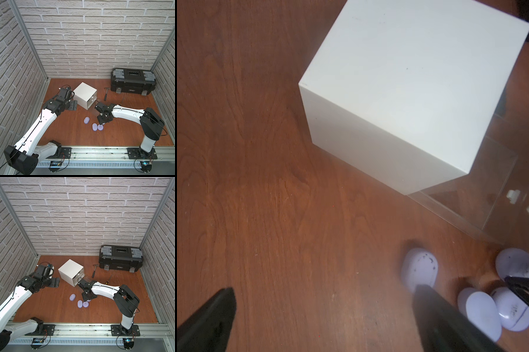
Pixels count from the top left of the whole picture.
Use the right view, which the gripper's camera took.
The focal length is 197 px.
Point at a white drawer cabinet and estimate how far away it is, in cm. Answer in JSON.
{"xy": [408, 91], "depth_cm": 18.0}
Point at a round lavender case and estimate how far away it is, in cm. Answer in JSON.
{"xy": [516, 263], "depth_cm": 27.1}
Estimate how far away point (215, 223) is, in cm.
30.8
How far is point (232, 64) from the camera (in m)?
0.353
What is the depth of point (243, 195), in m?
0.314
